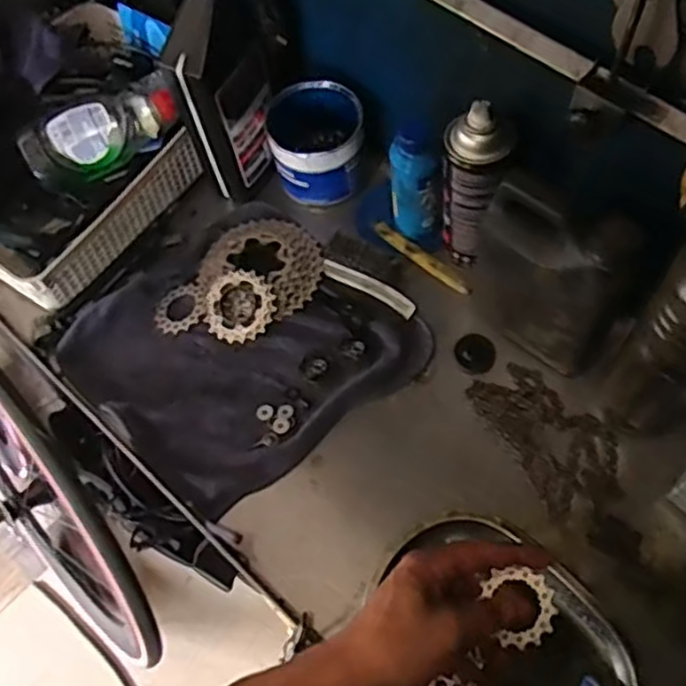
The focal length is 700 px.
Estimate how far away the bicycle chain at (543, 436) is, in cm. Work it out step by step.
Edges: (481, 380), (589, 529)
Physical span ≈ 17.1 cm
Span in the image = √((589 − 481)² + (529 − 380)²) = 184 px
Depth = focal length × physical span / span in the image = 700 × 17.1 / 184 = 65.1 cm
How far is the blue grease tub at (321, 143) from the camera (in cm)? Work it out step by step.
Edges: (319, 79), (320, 207)
Physical span ≈ 13.9 cm
Span in the image = √((320 − 319)² + (207 − 79)²) = 128 px
Depth = focal length × physical span / span in the image = 700 × 13.9 / 128 = 76.0 cm
